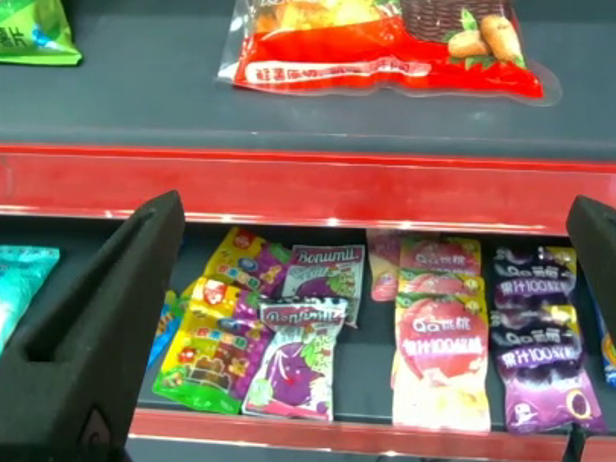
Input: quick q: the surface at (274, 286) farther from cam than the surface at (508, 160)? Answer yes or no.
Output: yes
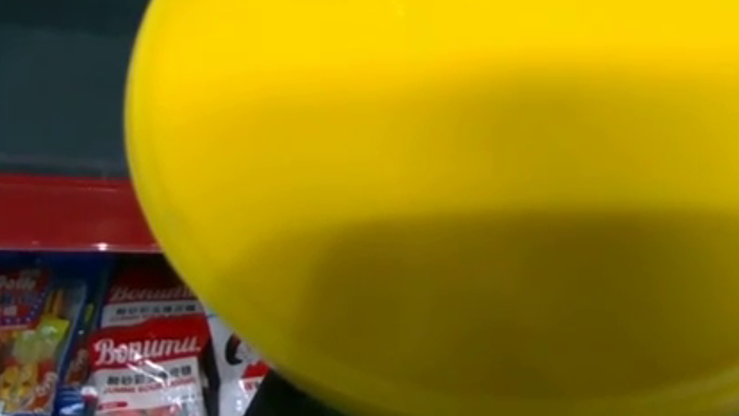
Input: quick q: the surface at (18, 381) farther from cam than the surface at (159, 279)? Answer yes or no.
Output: no
